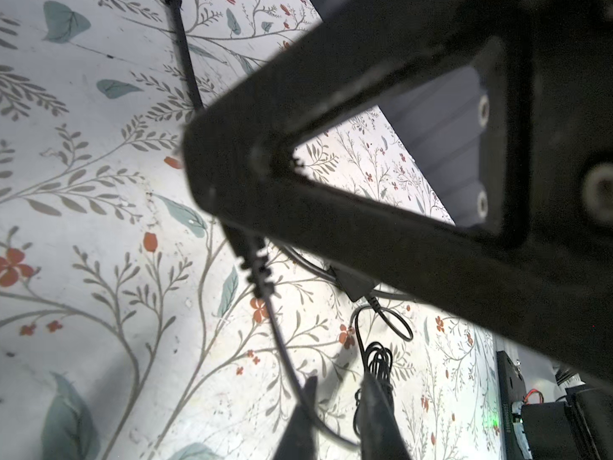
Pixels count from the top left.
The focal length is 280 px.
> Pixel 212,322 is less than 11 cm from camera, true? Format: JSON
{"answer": false}
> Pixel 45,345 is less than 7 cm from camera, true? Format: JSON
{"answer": false}
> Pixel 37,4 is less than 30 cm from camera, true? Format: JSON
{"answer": true}
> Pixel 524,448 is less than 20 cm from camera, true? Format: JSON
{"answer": false}
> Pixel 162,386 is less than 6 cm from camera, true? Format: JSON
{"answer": false}
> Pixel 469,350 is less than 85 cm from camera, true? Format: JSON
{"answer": true}
